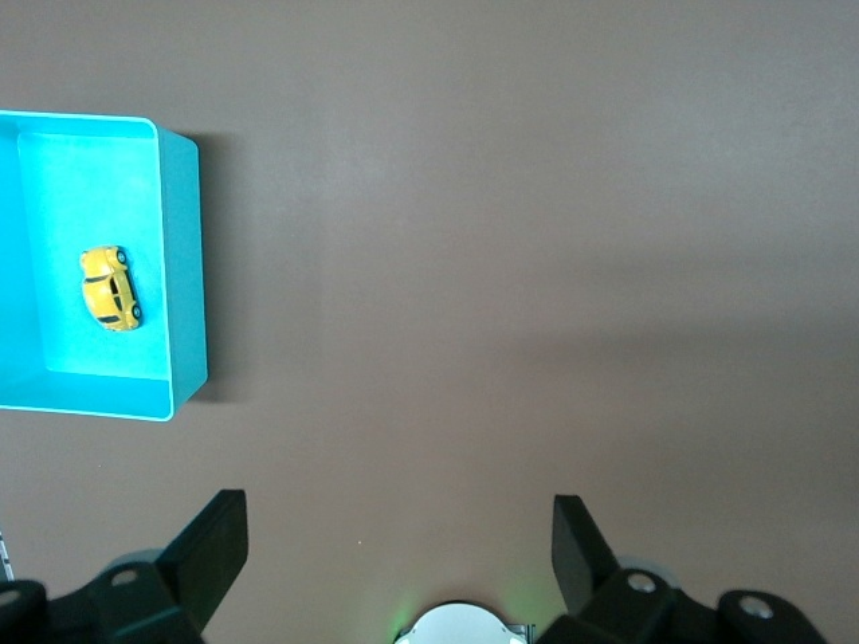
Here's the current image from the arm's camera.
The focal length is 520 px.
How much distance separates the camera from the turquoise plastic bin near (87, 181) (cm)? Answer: 62.3 cm
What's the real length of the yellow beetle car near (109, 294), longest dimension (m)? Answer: 0.102 m
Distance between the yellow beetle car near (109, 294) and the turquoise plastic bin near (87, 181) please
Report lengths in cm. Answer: 14.0 cm
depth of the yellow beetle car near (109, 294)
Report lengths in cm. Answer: 61.6 cm
